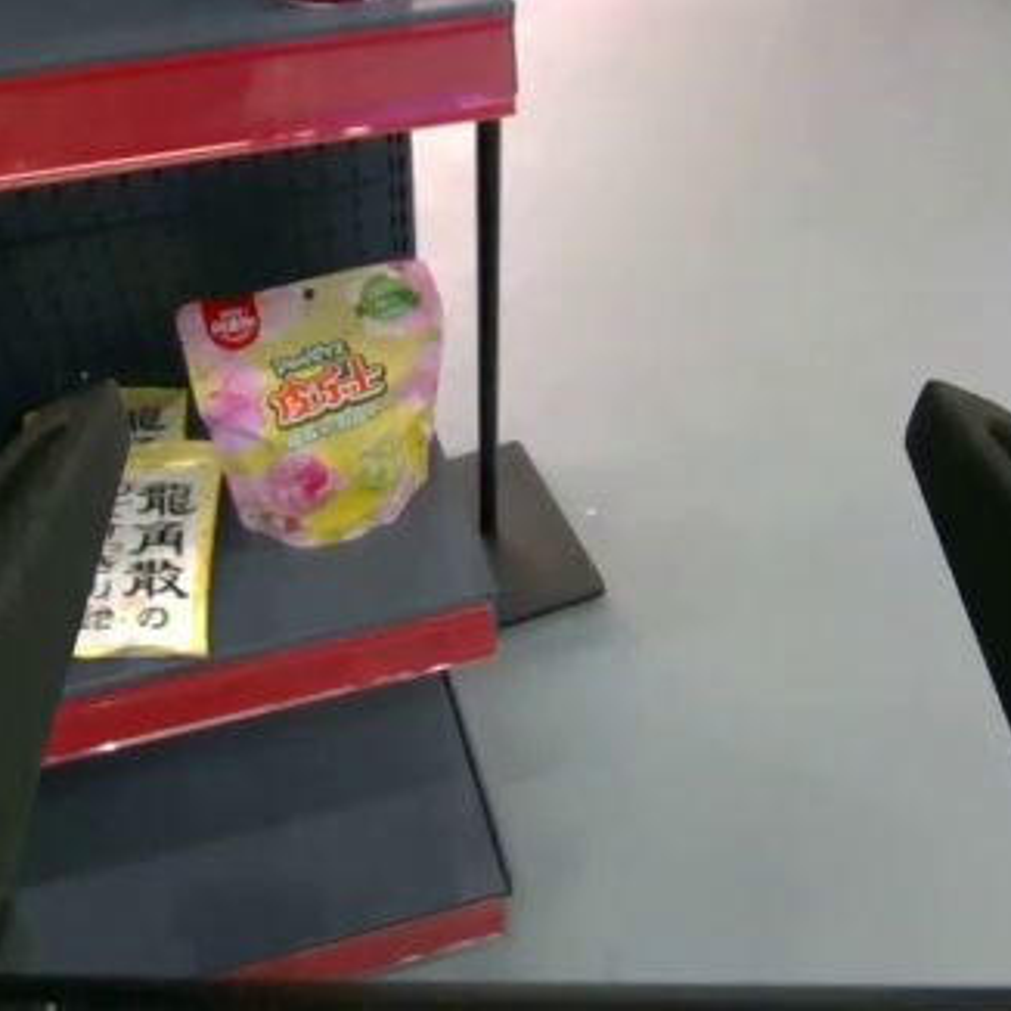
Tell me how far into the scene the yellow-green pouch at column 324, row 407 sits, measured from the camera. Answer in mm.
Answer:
688 mm
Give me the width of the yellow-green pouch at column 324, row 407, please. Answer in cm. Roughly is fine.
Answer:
16 cm
